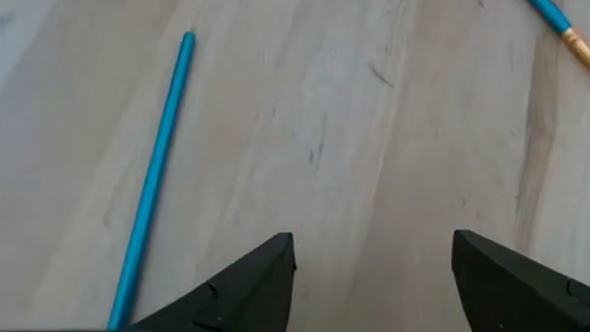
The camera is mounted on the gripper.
| camera-to-spot at column 120, row 309 distance | 0.124 m |
| camera-to-spot at column 503, row 145 distance | 0.135 m |
| camera-to-spot at column 86, row 118 distance | 0.151 m |
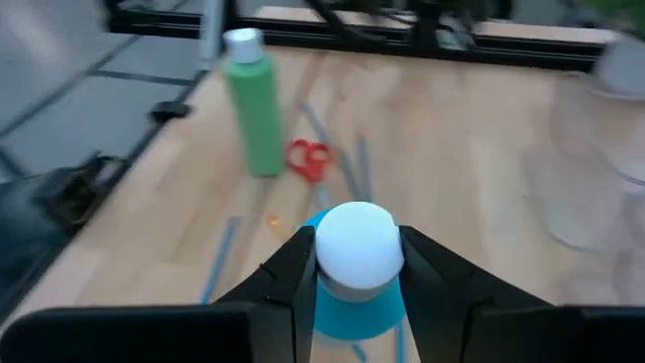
| camera-to-spot at column 621, row 146 distance | 0.429 m |
| camera-to-spot at column 337, row 347 distance | 0.268 m |
| camera-to-spot at column 36, row 52 distance | 2.412 m |
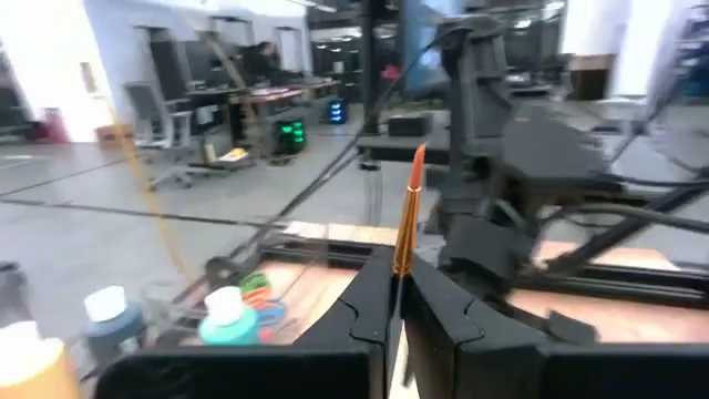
| camera-to-spot at column 471, row 311 distance | 0.069 m |
| camera-to-spot at column 386, row 333 distance | 0.064 m |
| camera-to-spot at column 134, row 232 distance | 3.026 m |
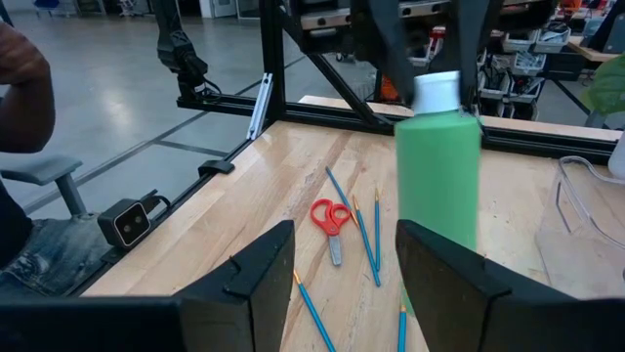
| camera-to-spot at column 240, row 330 distance | 0.053 m |
| camera-to-spot at column 223, row 179 distance | 0.536 m |
| camera-to-spot at column 600, row 327 distance | 0.038 m |
